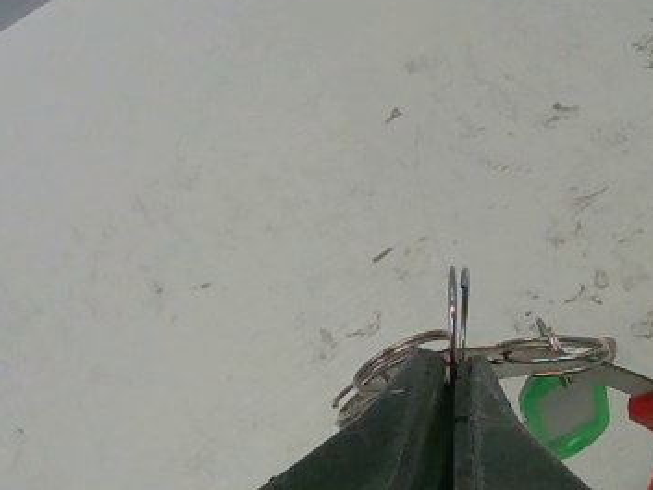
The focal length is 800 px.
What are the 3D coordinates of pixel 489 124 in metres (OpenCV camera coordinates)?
(0.090, -0.066, 0.435)

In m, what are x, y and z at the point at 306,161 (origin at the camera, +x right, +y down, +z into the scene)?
(-0.009, -0.047, 0.466)

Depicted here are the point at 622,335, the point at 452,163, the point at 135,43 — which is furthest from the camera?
the point at 135,43

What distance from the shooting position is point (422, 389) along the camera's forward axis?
0.118m

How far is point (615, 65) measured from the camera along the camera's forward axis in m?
0.427

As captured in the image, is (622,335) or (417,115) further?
(417,115)

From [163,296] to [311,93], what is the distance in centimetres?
14.8

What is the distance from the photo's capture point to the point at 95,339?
449 millimetres

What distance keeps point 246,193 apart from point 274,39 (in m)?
0.119

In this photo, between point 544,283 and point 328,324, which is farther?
point 328,324

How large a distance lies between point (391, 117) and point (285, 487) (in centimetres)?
39.2

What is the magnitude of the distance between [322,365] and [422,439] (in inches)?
11.65

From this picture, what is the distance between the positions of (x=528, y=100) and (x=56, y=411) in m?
0.296

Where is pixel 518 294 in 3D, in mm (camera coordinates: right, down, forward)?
(92, 24, 375)

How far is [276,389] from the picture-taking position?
0.395 m

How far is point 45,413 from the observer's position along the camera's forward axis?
435mm

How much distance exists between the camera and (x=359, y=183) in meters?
0.444

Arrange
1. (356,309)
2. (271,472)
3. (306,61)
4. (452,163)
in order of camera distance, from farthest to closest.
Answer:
1. (306,61)
2. (452,163)
3. (356,309)
4. (271,472)

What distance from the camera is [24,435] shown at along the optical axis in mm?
432

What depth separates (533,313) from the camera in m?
0.367

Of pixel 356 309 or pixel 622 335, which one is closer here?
pixel 622 335

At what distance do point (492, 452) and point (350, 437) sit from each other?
0.019m

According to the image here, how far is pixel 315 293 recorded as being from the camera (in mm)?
416
